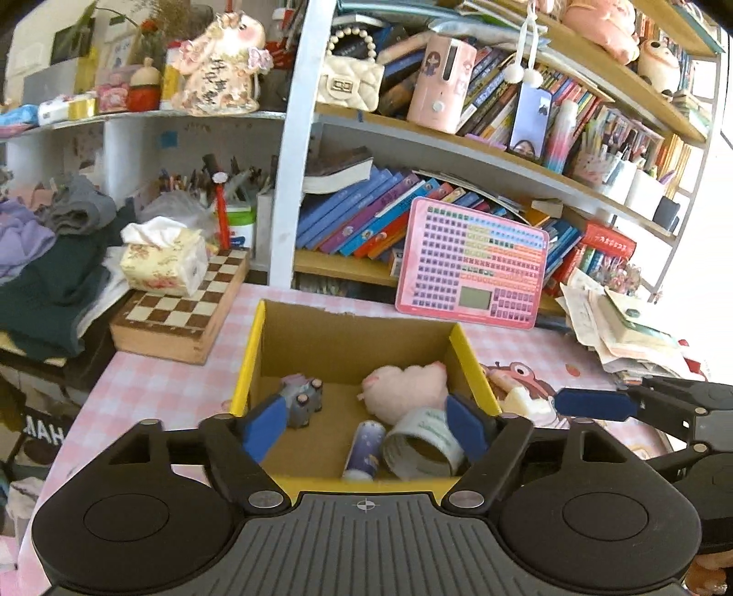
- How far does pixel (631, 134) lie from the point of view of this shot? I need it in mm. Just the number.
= 471
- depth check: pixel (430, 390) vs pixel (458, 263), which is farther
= pixel (458, 263)
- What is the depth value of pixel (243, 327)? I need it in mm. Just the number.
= 505
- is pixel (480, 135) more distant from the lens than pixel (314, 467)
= Yes
